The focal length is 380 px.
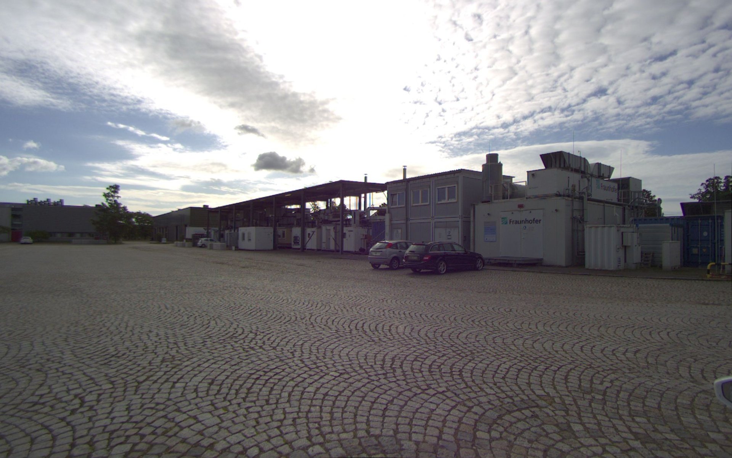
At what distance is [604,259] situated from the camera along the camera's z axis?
58.4 feet

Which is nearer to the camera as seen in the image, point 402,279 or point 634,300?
point 634,300

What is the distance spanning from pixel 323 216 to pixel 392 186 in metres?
19.5

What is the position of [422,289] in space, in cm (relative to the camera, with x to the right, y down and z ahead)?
(158, 160, 1092)

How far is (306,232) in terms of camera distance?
4573 cm

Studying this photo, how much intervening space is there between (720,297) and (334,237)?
110ft

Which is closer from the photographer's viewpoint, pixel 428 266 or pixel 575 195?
pixel 428 266

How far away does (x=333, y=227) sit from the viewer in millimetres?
41159

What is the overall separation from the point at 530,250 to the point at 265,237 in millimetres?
35018

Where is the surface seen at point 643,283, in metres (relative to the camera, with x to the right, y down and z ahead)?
(9.79, 1.76, 13.36)

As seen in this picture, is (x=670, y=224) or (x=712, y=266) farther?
(x=670, y=224)

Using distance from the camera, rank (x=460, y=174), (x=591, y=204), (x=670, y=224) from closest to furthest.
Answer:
(x=670, y=224) → (x=591, y=204) → (x=460, y=174)

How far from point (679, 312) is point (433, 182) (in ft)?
63.5

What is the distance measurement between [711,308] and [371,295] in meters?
7.35

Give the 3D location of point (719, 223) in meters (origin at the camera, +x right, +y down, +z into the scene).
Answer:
(14.91, -0.34, 15.97)

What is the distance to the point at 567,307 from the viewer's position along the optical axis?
25.6ft

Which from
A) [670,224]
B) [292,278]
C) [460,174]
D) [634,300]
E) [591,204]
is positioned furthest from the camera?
[460,174]

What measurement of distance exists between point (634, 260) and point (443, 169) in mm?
11837

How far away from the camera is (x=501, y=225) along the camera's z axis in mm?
22053

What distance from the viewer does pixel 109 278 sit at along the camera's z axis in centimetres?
1219

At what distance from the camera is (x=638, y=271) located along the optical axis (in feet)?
52.8

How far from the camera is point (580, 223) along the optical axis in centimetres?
2048

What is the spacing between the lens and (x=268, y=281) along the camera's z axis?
39.7 feet
